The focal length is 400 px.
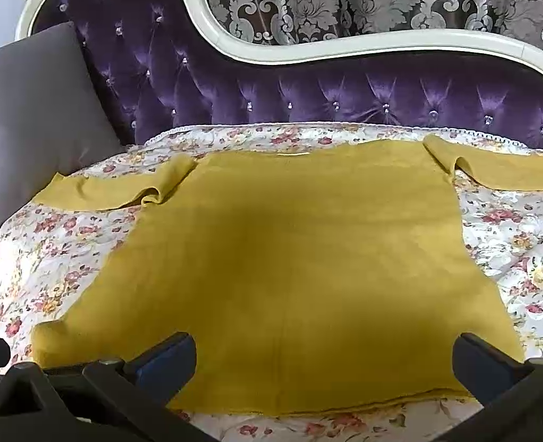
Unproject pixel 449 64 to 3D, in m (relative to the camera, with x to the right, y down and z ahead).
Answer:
(0.290, -0.270, 0.585)

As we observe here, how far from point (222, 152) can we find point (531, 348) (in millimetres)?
549

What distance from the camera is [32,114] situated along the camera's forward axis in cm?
65.5

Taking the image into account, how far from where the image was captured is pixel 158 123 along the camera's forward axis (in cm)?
88.3

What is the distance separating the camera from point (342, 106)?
27.65 inches

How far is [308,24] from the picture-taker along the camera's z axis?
0.72m

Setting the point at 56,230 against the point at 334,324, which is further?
the point at 56,230

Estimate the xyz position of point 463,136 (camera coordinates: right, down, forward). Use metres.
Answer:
(0.307, -0.142, 0.580)

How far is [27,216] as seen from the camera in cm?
60.9

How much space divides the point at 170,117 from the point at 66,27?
34.1 cm

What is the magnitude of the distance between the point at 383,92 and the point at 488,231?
0.36 meters

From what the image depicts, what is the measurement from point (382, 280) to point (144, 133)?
2.429 feet

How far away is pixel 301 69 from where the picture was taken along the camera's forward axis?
2.385 feet

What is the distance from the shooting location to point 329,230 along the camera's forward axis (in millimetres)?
413

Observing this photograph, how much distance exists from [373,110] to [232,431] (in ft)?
1.96

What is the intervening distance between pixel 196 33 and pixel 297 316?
728mm

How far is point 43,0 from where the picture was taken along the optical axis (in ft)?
2.45

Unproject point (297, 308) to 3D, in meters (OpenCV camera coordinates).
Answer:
(0.020, 0.071, 0.315)

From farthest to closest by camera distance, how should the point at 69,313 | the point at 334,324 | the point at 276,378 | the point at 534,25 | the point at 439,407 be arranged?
the point at 534,25 → the point at 69,313 → the point at 334,324 → the point at 276,378 → the point at 439,407

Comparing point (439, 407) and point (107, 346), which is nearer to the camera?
point (439, 407)

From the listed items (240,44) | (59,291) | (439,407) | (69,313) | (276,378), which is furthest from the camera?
(240,44)

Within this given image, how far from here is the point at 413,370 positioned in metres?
0.24

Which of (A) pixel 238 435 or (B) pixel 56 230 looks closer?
(A) pixel 238 435
